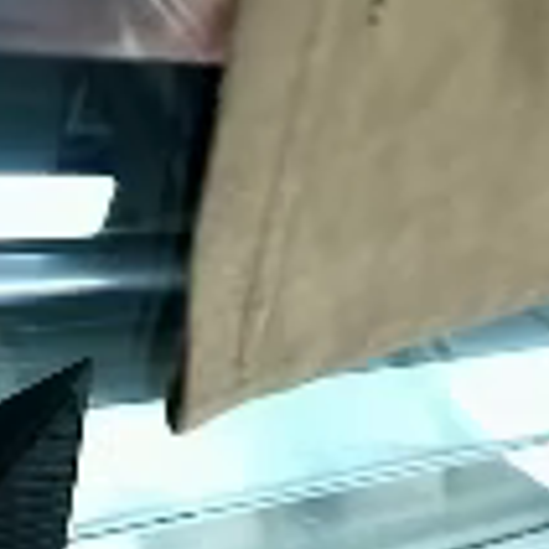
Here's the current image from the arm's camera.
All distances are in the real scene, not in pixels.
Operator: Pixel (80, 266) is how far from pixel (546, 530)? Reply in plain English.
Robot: Going straight from pixel (546, 530) to pixel (80, 266) covers 23.0 centimeters.
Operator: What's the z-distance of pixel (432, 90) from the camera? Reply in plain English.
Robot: Pixel (432, 90) lies at roughly 24.6 centimeters from the camera.
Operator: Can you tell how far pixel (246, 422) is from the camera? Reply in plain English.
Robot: Pixel (246, 422) is at a depth of 29.2 centimeters.
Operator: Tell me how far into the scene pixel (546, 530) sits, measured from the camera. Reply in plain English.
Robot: The distance from the camera to pixel (546, 530) comes out to 40.7 centimeters.
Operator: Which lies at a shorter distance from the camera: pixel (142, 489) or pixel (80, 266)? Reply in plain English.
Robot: Comparing how far pixel (142, 489) and pixel (80, 266) are from the camera, the nearer is pixel (80, 266).
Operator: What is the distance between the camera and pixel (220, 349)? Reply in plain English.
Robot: From the lens, pixel (220, 349) is about 26.8 centimeters away.
